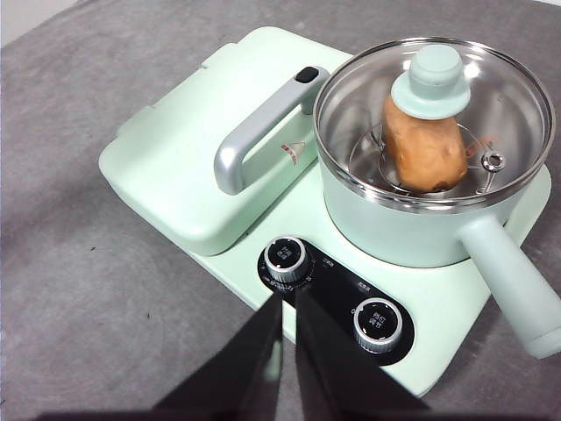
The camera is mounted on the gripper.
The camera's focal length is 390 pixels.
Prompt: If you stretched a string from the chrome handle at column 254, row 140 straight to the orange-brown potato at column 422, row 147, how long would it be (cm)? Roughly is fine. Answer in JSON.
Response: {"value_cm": 12}

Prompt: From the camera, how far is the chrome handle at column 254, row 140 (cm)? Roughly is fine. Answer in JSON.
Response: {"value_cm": 31}

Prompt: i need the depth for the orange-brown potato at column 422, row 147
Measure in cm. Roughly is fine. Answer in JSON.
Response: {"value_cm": 27}

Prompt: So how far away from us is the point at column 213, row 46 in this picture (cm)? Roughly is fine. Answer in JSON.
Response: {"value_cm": 60}

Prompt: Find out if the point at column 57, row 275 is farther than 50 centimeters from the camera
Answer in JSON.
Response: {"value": false}

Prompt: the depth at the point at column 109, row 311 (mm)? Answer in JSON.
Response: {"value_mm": 378}

